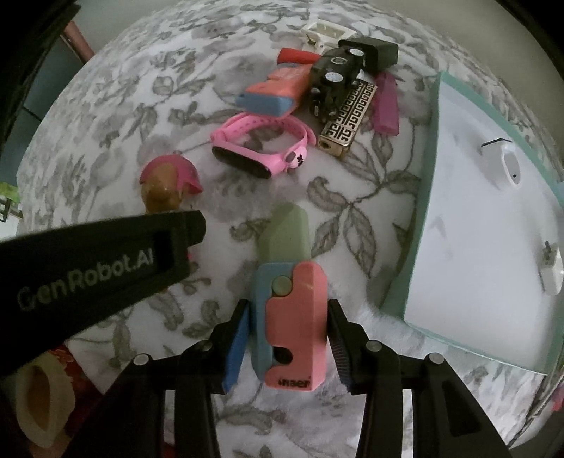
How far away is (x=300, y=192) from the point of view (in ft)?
0.439

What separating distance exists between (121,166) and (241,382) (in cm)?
20.6

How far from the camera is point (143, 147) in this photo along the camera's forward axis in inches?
5.79

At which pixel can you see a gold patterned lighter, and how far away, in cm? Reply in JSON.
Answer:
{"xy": [347, 117], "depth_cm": 12.4}

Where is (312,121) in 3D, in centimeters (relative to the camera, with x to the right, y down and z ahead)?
(1.9, -9.3, 13.8)

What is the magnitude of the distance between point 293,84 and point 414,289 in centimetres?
15.3

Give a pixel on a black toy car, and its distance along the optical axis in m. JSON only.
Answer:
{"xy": [335, 75], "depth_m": 0.092}

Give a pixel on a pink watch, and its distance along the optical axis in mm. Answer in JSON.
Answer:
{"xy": [262, 144], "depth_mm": 140}

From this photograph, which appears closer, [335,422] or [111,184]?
[335,422]

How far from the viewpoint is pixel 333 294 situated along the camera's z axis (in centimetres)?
12.4

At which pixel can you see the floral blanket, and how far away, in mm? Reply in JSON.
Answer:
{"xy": [148, 116], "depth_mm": 153}

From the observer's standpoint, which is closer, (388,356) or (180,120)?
(388,356)

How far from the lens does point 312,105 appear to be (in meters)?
0.109

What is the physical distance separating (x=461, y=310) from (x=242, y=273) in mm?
157

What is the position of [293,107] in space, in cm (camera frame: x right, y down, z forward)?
(0.5, -8.9, 11.6)

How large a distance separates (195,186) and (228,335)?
8.7 centimetres

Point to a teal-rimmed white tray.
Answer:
(428, 169)

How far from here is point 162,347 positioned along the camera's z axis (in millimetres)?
124

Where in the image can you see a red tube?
(296, 54)

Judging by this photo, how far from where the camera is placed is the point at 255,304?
0.358 feet

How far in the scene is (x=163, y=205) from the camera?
0.105m

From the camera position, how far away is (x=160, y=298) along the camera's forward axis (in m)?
0.129
